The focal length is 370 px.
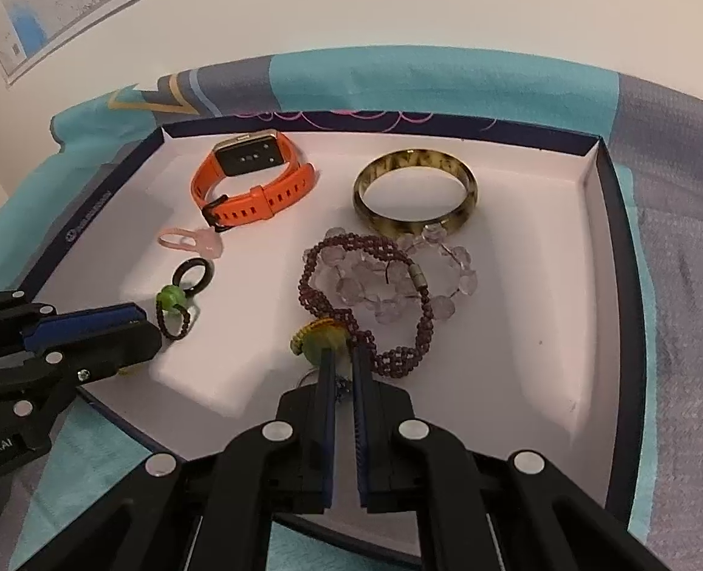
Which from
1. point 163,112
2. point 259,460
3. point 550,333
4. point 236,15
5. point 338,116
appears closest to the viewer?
point 259,460

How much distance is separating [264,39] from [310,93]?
2.64 inches

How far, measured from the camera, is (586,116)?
0.189m

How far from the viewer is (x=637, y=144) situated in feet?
0.600

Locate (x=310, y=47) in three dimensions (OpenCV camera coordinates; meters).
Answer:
(-0.031, -0.184, 0.245)

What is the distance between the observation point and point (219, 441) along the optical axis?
0.127 m

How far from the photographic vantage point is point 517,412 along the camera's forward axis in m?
0.115

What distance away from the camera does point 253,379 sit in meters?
0.140

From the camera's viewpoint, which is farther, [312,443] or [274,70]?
[274,70]

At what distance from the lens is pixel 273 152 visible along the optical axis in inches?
8.32

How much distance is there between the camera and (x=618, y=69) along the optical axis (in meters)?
0.167

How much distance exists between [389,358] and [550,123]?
0.192 meters

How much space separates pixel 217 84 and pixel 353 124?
0.165 meters

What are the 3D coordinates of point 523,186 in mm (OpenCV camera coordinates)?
(89, -50, 173)

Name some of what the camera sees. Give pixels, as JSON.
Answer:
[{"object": "clear crystal bracelet", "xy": [452, 273]}, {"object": "dark red beaded bracelet", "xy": [423, 327]}, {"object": "yellow-green disc pendant", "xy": [319, 341]}]

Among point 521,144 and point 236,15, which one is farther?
point 236,15

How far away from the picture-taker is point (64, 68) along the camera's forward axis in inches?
13.04

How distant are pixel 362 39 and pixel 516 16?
112 millimetres
